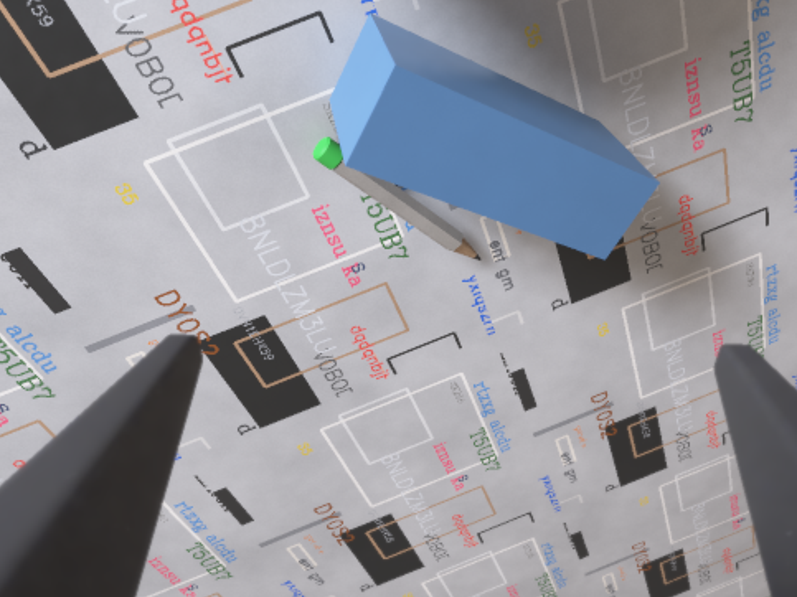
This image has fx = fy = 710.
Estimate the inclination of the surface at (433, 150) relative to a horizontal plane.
0 deg
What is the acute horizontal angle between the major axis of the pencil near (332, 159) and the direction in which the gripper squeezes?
44 deg
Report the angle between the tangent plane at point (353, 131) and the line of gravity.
1 deg
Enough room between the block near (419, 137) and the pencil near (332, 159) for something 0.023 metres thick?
no
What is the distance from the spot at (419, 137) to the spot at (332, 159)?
0.060 metres
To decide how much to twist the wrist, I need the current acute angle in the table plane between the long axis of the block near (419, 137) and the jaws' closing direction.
28 deg
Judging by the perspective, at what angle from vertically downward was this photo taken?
39 deg
